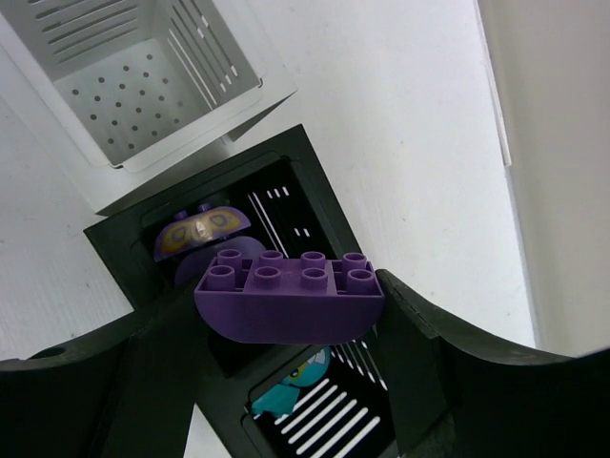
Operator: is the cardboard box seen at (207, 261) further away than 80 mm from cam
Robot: There isn't a cardboard box in this view.
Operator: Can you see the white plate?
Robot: No.
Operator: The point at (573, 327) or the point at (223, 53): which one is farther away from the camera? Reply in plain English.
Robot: The point at (573, 327) sits farther back.
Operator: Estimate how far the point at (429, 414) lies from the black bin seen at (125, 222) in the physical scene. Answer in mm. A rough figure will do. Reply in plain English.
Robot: Close to 128 mm.
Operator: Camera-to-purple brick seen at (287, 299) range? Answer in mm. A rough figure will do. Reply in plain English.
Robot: Looks like 125 mm.
